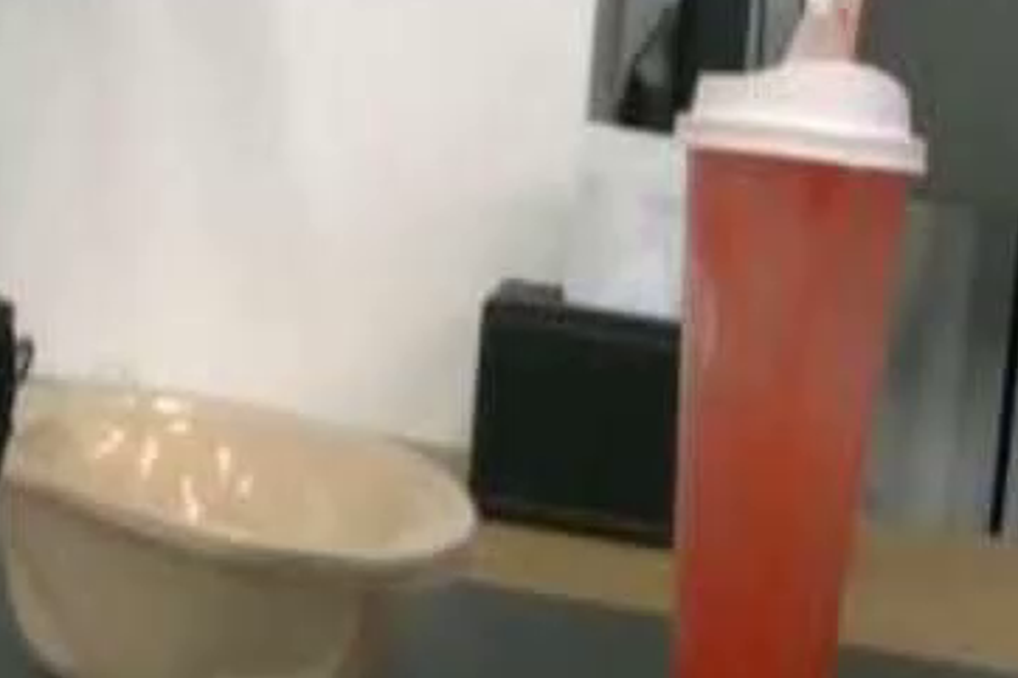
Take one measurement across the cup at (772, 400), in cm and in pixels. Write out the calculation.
Real size: about 6.6 cm
Edges: (683, 399), (877, 402)
Size in pixels = sqrt((877 - 683)^2 + (402 - 399)^2) = 194 px
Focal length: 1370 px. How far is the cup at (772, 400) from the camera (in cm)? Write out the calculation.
Distance = focal length * real size / size in pixels = 1370 * 6.6 / 194 = 46.6 cm
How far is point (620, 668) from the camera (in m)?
0.58
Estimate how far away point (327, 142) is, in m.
0.94
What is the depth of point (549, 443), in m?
0.78
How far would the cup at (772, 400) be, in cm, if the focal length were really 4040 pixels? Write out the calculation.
Distance = focal length * real size / size in pixels = 4040 * 6.6 / 194 = 137.4 cm
